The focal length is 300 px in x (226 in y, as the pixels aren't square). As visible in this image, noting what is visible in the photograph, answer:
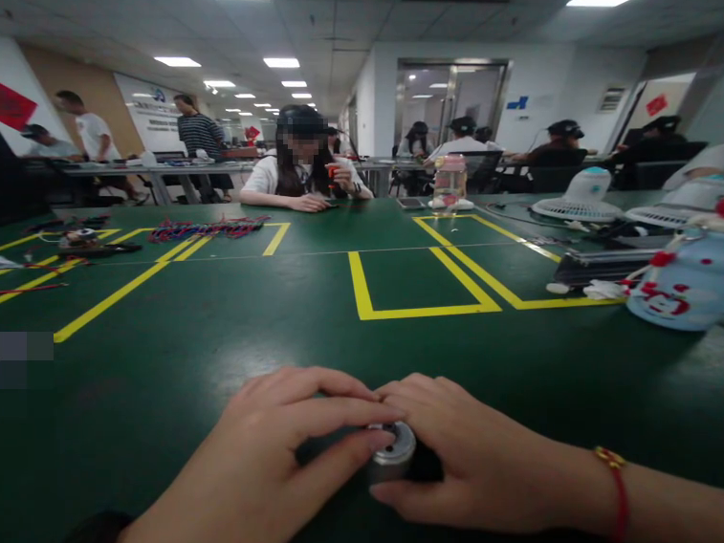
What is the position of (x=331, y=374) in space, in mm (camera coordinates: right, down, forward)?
(-20, 85, 189)

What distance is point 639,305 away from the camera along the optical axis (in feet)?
1.221

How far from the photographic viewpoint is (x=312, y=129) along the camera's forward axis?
103.0 cm

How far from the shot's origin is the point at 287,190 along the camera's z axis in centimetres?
115.3

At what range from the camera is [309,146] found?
1.231 meters

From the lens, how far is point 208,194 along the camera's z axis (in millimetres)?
3838

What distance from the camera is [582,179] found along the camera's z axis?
79.4 cm

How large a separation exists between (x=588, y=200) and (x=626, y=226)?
179mm

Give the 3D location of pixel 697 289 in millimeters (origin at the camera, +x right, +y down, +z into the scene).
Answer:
(359, 25, 319)

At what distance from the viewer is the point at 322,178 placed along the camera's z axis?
1207 mm

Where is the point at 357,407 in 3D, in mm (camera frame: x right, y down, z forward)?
(-3, 101, 171)

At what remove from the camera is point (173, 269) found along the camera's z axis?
0.552m

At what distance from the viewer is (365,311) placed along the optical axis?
39.7 centimetres
